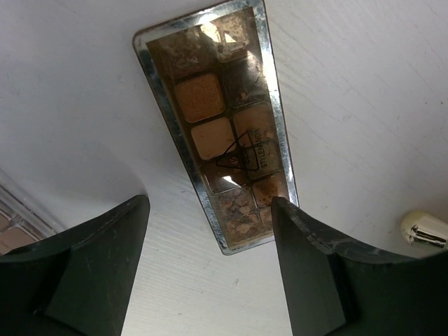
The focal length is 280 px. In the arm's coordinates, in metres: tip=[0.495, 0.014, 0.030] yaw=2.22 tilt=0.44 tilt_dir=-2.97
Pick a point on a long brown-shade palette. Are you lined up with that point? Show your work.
Long brown-shade palette: at (223, 136)
Spot straight below the gripper: (208, 200)
Error right in the picture: about 0.008 m
Error up in the picture: about 0.037 m
Picture right, in the arm's axes = (cos(yaw), sin(yaw)) = (cos(2.22), sin(2.22)) = (-0.605, 0.797)
Picture up, in the arm's axes = (-sin(yaw), cos(yaw)) = (-0.797, -0.605)
Move = error right * picture right + error up * picture up = 0.008 * (-0.605, 0.797) + 0.037 * (-0.797, -0.605) = (-0.034, -0.016) m
Goal = tip + move = (0.495, 0.014) + (-0.034, -0.016) = (0.461, -0.002) m
Length of the move = sqrt((-0.034)^2 + (-0.016)^2) = 0.038 m
Lined up (within 0.02 m)? 0.038 >= 0.02, so no
